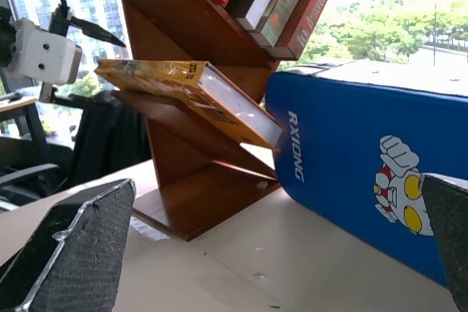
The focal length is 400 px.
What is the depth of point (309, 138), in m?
0.439
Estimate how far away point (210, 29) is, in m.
0.507
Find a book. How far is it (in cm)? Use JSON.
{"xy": [190, 81], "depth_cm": 36.8}
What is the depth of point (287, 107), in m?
0.454
